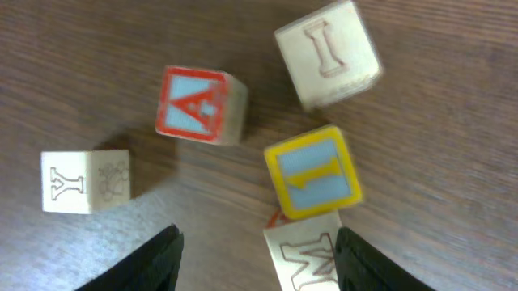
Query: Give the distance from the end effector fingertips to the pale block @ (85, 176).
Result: Roughly 0.090 m.
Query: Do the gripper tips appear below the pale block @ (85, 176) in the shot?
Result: Yes.
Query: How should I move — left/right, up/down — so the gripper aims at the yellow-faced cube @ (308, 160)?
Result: 0.020 m right, then 0.024 m up.
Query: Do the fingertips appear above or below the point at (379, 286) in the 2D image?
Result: Above.
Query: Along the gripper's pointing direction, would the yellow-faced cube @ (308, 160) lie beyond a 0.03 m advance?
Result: No.
